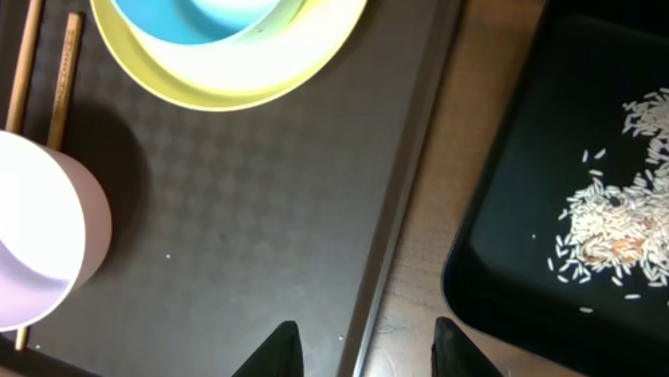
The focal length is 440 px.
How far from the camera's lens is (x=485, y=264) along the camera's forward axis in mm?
245

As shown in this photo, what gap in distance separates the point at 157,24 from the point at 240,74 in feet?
0.174

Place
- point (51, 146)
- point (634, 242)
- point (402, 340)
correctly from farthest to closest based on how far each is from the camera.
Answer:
point (51, 146) > point (402, 340) > point (634, 242)

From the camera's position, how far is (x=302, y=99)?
0.884 ft

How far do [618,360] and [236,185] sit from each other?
24.4cm

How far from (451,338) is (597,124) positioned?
0.204 m

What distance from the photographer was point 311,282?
10.61 inches

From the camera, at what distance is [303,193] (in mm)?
270

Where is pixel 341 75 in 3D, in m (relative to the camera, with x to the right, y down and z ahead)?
(0.004, -0.068, 0.264)

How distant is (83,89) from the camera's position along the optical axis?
305mm

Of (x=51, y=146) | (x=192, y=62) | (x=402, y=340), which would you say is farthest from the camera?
(x=51, y=146)

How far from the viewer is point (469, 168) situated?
0.248m

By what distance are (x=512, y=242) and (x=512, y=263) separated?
0.040 feet

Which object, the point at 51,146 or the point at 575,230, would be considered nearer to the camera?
the point at 575,230

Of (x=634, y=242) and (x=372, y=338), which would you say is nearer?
(x=634, y=242)

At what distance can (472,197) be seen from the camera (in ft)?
0.792

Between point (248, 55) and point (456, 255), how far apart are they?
17.4cm

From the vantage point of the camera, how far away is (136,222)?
298 millimetres

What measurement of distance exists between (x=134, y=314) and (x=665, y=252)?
326mm

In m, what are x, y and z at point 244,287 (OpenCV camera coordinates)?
(-0.057, 0.063, 0.280)

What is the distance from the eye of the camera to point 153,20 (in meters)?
0.259

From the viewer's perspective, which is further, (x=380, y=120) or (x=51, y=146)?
(x=51, y=146)

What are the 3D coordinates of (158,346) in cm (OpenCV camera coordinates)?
(-11.8, 10.7, 29.6)
